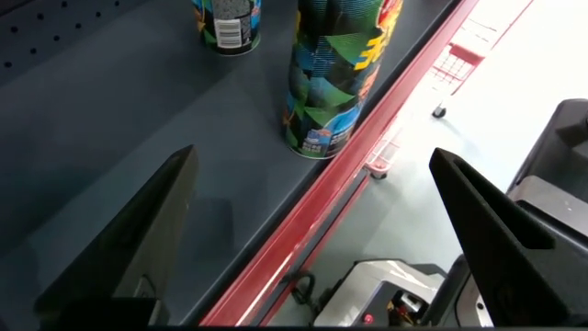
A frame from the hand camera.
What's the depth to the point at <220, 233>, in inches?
Approx. 9.6 in.
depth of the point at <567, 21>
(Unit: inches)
Approx. 73.5 in.
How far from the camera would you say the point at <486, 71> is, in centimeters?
Approx. 183.5 cm.
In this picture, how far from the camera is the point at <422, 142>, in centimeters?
Approx. 151.2 cm.
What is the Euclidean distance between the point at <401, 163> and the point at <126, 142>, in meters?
Approx. 1.339 m.
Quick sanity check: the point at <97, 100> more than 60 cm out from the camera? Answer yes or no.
No.
